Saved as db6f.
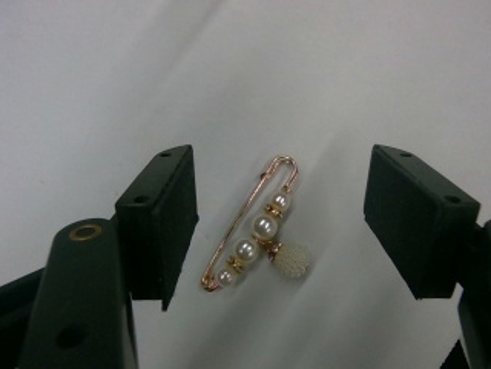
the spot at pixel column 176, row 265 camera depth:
8.6 centimetres
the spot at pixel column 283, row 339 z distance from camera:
12.6 centimetres
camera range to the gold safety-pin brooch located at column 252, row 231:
12.9 centimetres
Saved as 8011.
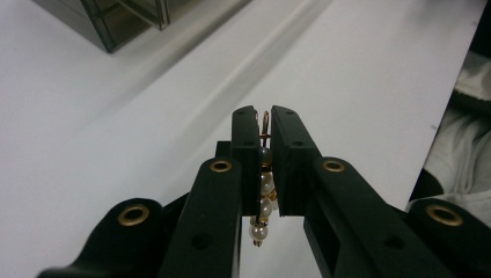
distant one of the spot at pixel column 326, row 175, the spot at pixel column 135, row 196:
The spot at pixel column 135, row 196
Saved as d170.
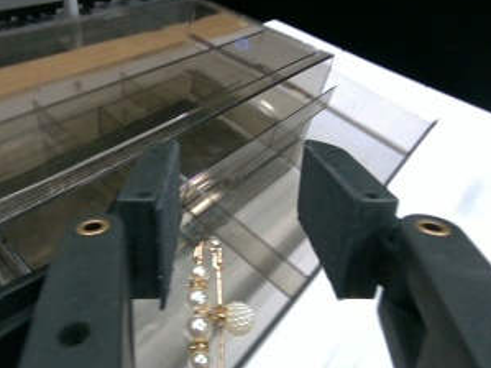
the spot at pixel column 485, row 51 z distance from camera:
72.3 centimetres
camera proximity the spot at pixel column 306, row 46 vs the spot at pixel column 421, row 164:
The spot at pixel column 306, row 46
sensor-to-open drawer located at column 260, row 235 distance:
26.1 centimetres
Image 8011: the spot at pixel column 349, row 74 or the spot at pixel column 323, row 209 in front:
The spot at pixel column 323, row 209
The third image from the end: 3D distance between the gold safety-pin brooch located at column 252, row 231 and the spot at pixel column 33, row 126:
10.0 centimetres
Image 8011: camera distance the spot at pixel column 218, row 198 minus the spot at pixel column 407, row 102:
-17.3 centimetres
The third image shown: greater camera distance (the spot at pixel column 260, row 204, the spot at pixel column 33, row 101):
The spot at pixel column 260, row 204
